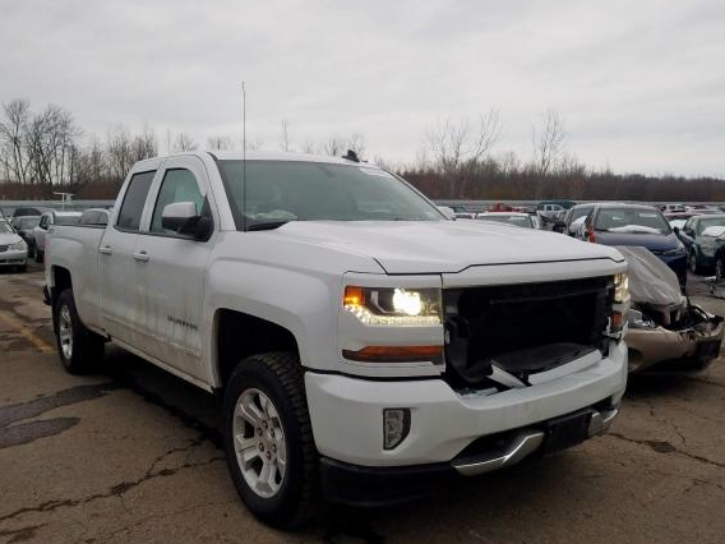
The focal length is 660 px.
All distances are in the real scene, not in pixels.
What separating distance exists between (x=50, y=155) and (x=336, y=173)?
5639 centimetres

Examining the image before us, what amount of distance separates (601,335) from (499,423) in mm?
1053

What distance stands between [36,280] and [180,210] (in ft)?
43.8

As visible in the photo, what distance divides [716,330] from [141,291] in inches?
181

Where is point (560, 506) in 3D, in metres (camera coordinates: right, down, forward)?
(1.03, 1.22, 3.46)

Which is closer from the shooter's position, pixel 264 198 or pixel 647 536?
pixel 647 536

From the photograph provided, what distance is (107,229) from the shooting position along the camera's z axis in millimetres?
5206

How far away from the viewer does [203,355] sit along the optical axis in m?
3.68

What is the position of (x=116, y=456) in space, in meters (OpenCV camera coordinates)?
(-1.55, 1.16, 4.12)

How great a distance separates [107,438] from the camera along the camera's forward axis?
4.44m

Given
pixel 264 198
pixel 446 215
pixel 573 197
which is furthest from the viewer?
pixel 573 197

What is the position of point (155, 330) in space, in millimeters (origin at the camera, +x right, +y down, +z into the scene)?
(-1341, 375, 4248)

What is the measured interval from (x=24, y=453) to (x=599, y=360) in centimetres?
350

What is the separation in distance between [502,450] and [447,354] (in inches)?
19.1

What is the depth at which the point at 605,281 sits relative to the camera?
3445 mm

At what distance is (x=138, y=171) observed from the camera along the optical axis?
16.9ft

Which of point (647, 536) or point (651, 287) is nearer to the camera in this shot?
point (647, 536)

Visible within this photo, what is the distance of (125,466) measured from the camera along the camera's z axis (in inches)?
156

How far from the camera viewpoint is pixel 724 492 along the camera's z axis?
364cm

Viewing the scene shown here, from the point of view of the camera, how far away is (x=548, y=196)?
57.9m

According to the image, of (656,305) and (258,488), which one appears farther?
(656,305)

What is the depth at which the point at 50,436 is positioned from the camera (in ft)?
14.7

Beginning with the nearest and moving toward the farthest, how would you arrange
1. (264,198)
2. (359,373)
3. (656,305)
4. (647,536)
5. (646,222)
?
(359,373)
(647,536)
(264,198)
(656,305)
(646,222)
